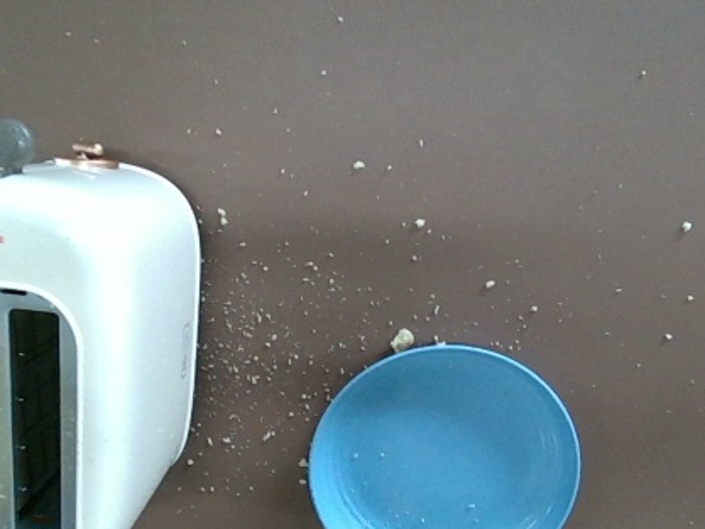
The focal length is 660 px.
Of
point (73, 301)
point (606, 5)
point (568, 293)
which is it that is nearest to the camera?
point (73, 301)

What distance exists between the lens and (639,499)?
1.626 feet

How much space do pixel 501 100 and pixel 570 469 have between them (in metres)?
0.263

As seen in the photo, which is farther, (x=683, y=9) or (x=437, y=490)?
(x=437, y=490)

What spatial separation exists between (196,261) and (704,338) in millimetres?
364

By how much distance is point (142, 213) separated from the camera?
0.360 m

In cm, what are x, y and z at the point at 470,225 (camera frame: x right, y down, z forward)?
(8.1, -2.6, 45.9)

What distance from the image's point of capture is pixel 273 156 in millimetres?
451

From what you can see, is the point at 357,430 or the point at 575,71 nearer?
the point at 575,71

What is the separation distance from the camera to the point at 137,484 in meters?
0.361

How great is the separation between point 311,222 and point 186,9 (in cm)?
15.9

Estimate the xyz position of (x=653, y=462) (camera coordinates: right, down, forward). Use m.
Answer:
(0.228, 0.150, 0.490)

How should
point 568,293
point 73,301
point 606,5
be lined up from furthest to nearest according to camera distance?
point 568,293 > point 606,5 > point 73,301

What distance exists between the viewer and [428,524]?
0.494 meters

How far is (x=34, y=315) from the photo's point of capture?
32.2cm

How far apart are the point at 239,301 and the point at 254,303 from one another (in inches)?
0.43

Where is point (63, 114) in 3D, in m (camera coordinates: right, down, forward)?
(-0.196, -0.101, 0.446)

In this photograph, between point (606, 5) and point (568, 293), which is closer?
point (606, 5)

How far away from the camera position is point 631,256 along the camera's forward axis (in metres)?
0.462

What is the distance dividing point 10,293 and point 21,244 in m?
0.026

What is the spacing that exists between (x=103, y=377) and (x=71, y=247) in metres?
0.065

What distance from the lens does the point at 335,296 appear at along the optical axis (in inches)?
18.43

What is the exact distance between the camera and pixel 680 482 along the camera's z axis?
493mm
